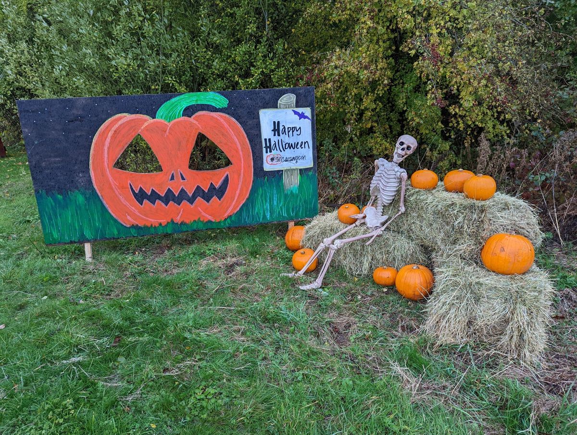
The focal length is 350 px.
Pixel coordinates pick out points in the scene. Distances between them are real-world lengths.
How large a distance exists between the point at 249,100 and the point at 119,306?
2713 millimetres

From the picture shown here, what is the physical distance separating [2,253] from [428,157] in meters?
6.00

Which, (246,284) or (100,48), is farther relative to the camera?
(100,48)

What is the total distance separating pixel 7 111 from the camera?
1209 cm

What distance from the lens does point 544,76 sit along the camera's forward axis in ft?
15.3

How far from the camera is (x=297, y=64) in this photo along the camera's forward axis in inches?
248

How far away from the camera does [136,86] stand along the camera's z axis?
6.04 metres

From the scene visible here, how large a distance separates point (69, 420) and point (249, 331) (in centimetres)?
128

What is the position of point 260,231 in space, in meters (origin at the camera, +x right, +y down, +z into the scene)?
(-0.40, 0.20, 4.98)

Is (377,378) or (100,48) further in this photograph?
(100,48)

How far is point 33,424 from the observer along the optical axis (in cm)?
206

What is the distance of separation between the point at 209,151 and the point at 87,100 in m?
2.76

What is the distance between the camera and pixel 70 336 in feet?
9.06

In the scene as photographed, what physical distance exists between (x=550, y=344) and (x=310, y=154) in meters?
3.12

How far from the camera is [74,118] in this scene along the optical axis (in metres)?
3.89

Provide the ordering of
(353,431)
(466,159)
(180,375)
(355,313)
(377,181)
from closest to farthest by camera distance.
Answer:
(353,431) < (180,375) < (355,313) < (377,181) < (466,159)

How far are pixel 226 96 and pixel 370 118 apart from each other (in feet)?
7.74

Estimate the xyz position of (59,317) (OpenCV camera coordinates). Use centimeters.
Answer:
(-200, 87, 305)

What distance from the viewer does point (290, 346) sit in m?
2.63

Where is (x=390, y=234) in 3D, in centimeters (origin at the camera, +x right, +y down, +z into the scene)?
(105, 17, 357)

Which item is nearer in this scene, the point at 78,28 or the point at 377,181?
the point at 377,181

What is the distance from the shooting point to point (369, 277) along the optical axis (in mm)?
3617

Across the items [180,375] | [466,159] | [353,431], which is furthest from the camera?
[466,159]
